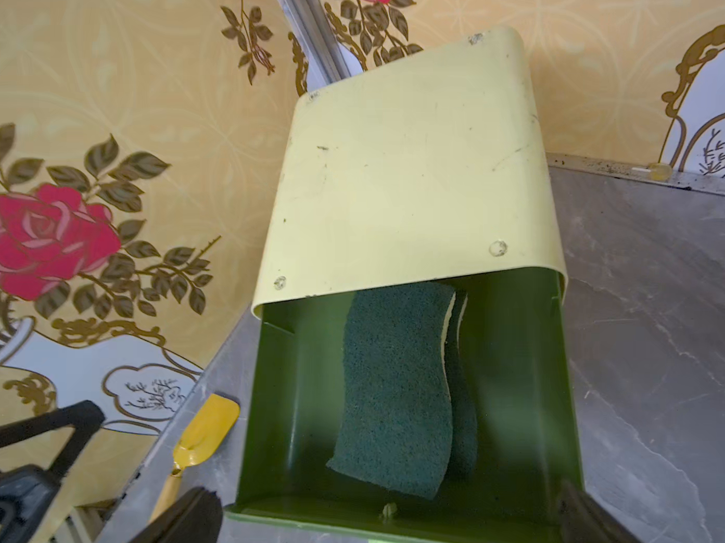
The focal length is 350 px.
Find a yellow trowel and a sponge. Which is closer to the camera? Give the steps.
Yellow trowel: at (208, 428), depth ~ 46.0 cm
Sponge: at (395, 432), depth ~ 20.0 cm
Compare the depths: 20.0 < 46.0
Answer: sponge
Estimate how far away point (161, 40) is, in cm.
41.4
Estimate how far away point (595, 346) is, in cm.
35.5
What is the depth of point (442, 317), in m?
0.215
